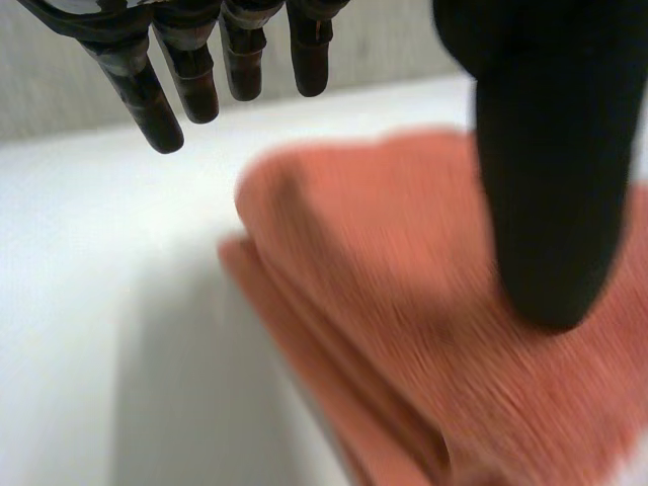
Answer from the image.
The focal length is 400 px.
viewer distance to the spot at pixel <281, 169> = 210 millimetres
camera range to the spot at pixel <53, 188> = 394 millimetres
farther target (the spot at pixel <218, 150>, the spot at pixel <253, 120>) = the spot at pixel <253, 120>
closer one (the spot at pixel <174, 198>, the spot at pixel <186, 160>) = the spot at pixel <174, 198>
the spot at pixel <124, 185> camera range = 388 millimetres
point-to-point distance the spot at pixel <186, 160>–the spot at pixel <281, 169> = 271 millimetres
